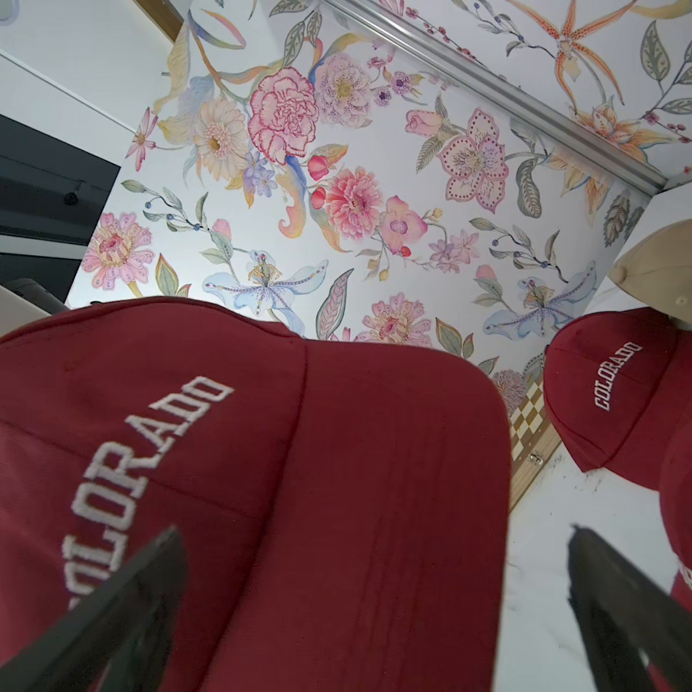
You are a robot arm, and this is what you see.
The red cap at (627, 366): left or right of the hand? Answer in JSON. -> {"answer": "right"}
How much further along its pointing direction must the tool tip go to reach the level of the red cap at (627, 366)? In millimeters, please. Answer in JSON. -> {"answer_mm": 295}
